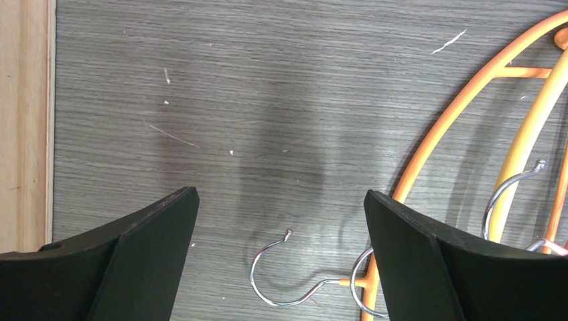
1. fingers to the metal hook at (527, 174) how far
Roughly 14.2 cm
